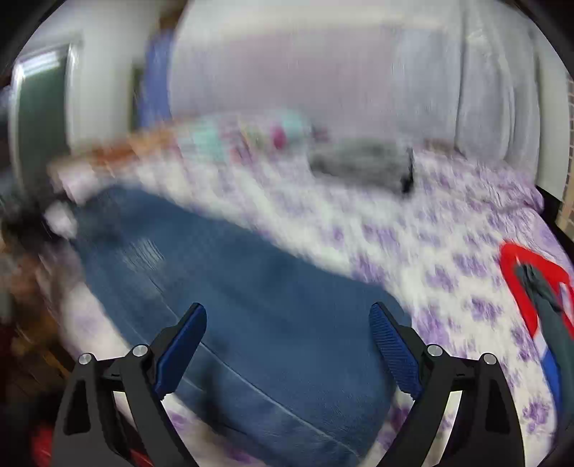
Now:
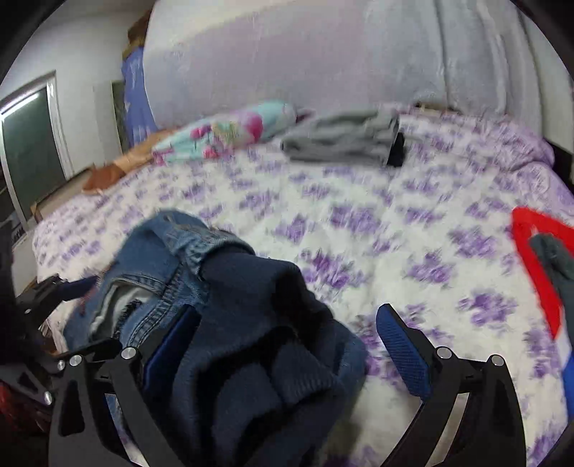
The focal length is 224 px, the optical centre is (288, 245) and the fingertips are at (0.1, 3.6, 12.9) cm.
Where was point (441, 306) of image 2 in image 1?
[447, 310]
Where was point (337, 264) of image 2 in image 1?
[375, 269]
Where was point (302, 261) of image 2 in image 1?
[351, 266]
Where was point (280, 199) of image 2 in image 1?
[315, 214]
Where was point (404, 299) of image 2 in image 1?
[423, 301]
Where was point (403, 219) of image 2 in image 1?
[416, 241]
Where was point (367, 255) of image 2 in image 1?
[394, 265]
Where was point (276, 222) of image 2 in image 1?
[318, 233]
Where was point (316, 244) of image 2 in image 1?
[357, 254]
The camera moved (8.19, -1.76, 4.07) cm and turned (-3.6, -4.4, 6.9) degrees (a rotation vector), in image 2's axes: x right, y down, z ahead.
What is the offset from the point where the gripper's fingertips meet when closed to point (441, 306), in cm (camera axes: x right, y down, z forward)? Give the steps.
Same point in image 1: (447, 310)
Lens distortion: too large to triangulate
Depth ~ 15.6 cm
Right of the camera ~ 13.3 cm
Down from the camera ~ 5.3 cm
From the fingertips = (right, down, depth) - fingertips = (13.3, 5.3, 15.6) - (0.1, 3.6, 12.9) = (13.2, 1.7, 2.7) cm
Would the fingertips close on that exact spot? no
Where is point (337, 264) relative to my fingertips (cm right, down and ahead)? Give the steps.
Same point in image 1: (375, 269)
Lens distortion: too large to triangulate
Depth ~ 21.4 cm
Right of the camera = (x - centre x) * depth / focal length = (337 - 288) * 21.4 / 224 = 4.7 cm
Down from the camera = (y - centre y) * depth / focal length = (264 - 245) * 21.4 / 224 = 1.8 cm
From the fingertips = (right, down, depth) - fingertips = (4.7, 1.8, 21.4) - (0.1, 3.6, 12.9) = (4.6, -1.8, 8.5) cm
Would the fingertips close on that exact spot? no
